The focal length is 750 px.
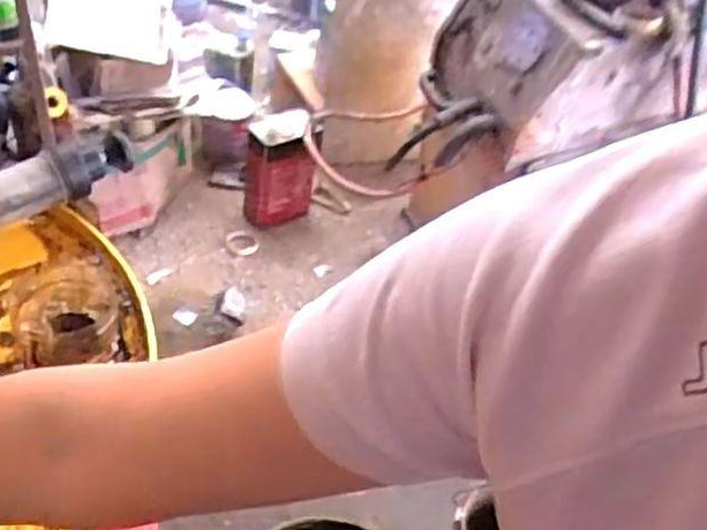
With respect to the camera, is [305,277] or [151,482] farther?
[305,277]

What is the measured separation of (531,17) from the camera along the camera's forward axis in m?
1.625

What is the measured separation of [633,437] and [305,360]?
4.55 inches

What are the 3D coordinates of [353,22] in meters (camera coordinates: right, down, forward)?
(-0.007, -0.689, 2.197)

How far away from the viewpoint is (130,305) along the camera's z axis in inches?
28.40

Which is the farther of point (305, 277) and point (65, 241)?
point (305, 277)

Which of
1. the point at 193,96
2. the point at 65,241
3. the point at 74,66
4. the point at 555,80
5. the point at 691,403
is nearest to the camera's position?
the point at 691,403

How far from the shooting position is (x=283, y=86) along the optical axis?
2.371m

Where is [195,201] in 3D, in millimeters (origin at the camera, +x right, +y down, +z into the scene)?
(-443, -179, 2077)

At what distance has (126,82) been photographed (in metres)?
1.903

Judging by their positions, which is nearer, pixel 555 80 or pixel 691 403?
pixel 691 403

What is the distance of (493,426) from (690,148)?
0.331ft

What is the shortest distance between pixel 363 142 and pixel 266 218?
35.8 cm

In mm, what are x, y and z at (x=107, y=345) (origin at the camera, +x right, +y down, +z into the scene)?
(-222, 72, 656)

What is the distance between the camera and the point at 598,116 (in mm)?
1667

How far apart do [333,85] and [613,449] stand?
6.969 feet

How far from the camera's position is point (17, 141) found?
71.94 inches

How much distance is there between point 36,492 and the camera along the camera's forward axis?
1.166 ft

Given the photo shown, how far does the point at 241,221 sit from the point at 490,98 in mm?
776

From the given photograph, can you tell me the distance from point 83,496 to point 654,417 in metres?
0.257

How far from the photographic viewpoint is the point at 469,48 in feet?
5.702

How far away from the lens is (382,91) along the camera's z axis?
2318 mm

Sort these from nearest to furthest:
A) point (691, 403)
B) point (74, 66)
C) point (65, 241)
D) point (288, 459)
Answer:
point (691, 403)
point (288, 459)
point (65, 241)
point (74, 66)
